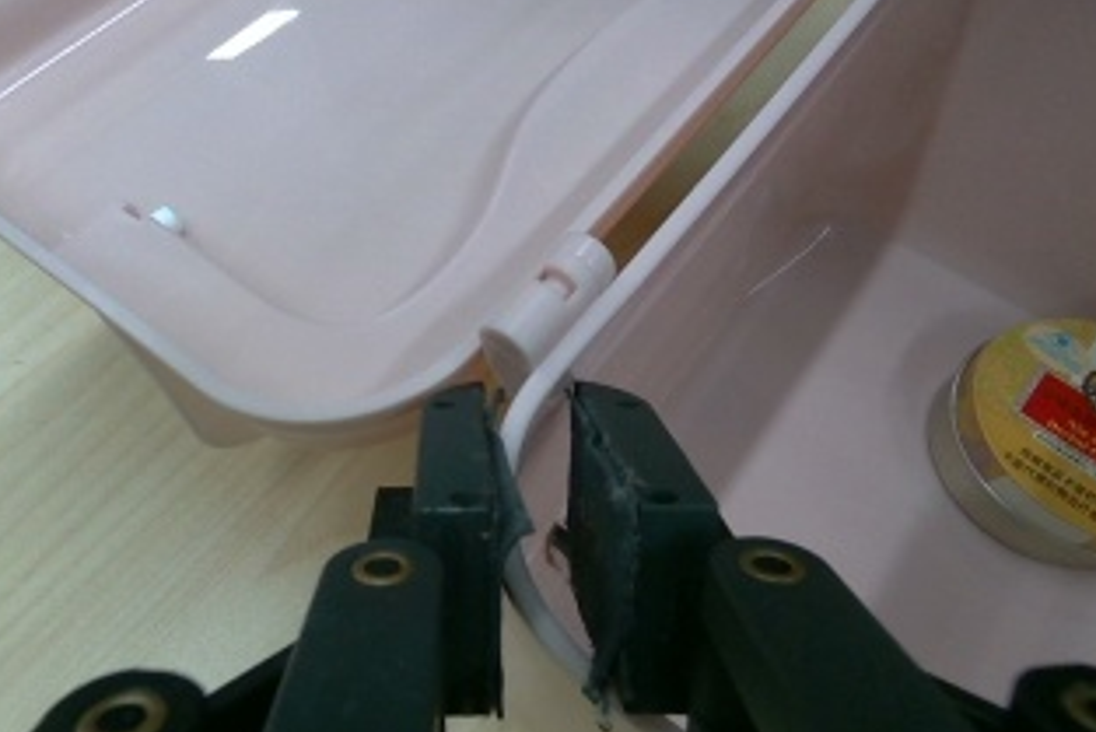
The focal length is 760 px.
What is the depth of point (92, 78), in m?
0.179
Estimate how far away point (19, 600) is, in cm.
20.6
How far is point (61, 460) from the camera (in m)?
0.224
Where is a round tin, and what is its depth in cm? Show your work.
Location: (1069, 422)
Edge pixels: (1069, 320), (1069, 562)
Size in pixels = 562 - 320 = 242 px
True size ≈ 7.0 cm
Depth = focal length × true size / size in pixels = 760 × 7.0 / 242 = 22.0 cm
